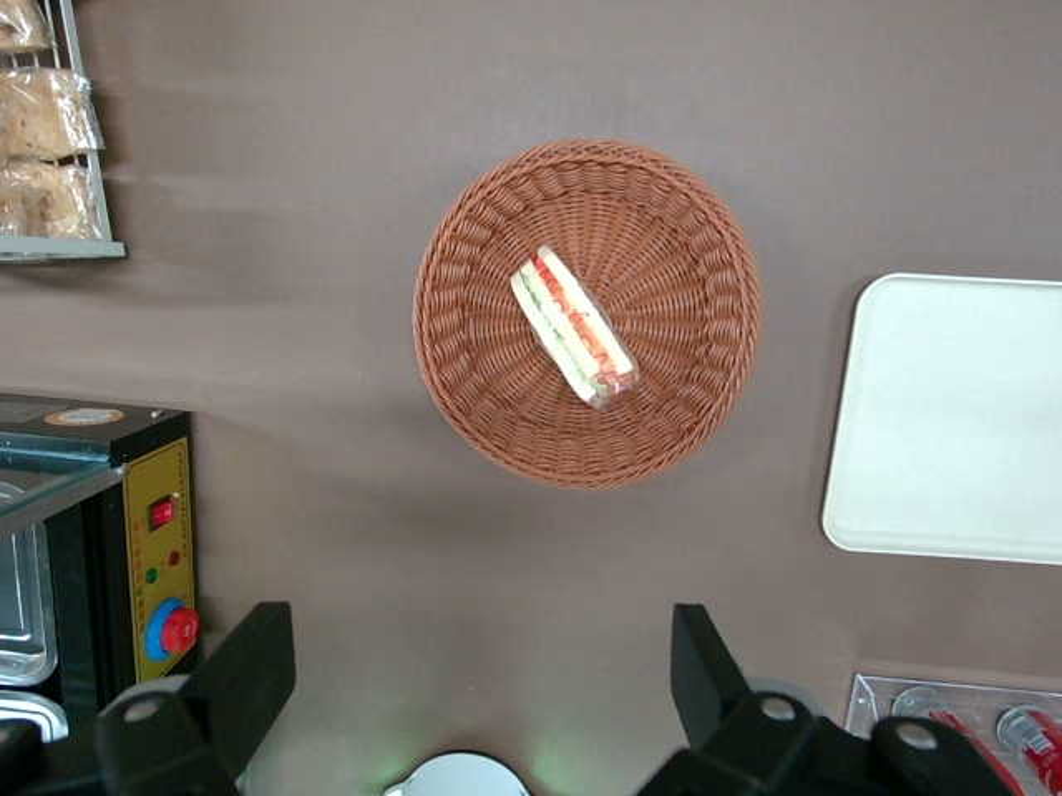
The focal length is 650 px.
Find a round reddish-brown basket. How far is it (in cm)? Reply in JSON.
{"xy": [674, 239], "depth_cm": 56.7}
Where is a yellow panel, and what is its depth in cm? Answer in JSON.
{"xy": [145, 533], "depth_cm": 57.5}
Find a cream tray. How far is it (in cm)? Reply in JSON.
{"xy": [963, 415], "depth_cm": 59.7}
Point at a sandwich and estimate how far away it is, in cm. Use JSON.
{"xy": [573, 327], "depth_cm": 50.5}
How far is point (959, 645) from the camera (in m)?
0.65
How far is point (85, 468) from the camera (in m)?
0.52
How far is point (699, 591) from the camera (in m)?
0.66
